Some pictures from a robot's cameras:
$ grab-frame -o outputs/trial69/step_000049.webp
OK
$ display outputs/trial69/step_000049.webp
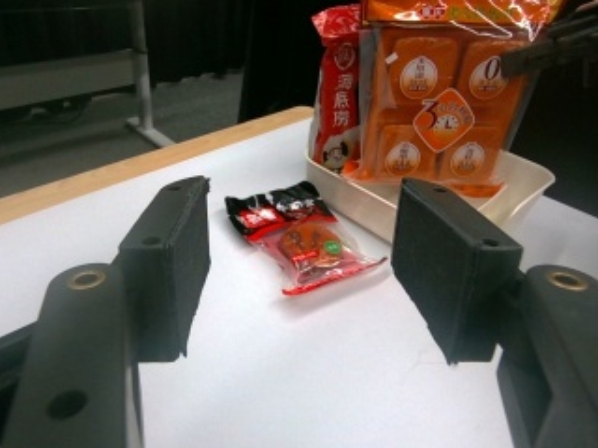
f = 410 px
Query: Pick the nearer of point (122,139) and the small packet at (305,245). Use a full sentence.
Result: Depth-wise, of point (122,139) and the small packet at (305,245), the nearer is the small packet at (305,245).
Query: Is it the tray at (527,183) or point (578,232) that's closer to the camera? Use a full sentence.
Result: When the tray at (527,183) and point (578,232) are compared by distance to the camera, the closer is the tray at (527,183).
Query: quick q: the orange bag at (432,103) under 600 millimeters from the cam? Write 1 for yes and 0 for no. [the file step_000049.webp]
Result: 1
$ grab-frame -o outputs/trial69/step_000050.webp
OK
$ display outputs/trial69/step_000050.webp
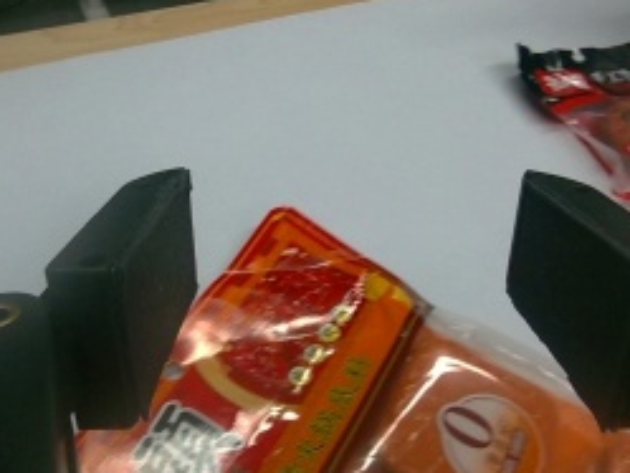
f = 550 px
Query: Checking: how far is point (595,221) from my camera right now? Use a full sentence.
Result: The camera's distance to point (595,221) comes out to 83 millimeters.
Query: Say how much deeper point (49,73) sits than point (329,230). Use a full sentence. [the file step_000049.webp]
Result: Point (49,73) is more remote from the camera than point (329,230) by 1108 millimeters.
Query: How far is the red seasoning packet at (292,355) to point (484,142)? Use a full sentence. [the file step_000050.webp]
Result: The distance separating the red seasoning packet at (292,355) and point (484,142) is roughly 194 millimeters.
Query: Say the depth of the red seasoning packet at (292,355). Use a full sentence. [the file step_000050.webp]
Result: The red seasoning packet at (292,355) is at a depth of 222 millimeters.
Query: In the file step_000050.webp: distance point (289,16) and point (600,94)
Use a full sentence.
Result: The 3D distance between point (289,16) and point (600,94) comes to 227 millimeters.
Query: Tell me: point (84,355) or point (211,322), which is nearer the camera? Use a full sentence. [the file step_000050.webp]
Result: Checking point (84,355) against point (211,322), the one with less depth is point (84,355).
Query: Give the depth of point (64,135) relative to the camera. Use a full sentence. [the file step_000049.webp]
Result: The estimated depth of point (64,135) from the camera is 1862 millimeters.
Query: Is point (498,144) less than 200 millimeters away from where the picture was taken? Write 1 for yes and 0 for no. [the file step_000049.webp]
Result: 0
